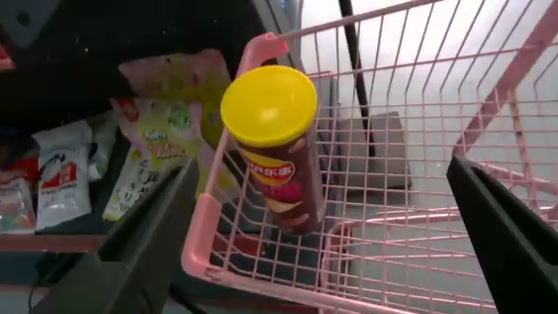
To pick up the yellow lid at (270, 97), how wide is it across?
Roughly 7.1 cm.

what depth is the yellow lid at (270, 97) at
Roughly 24.6 cm.

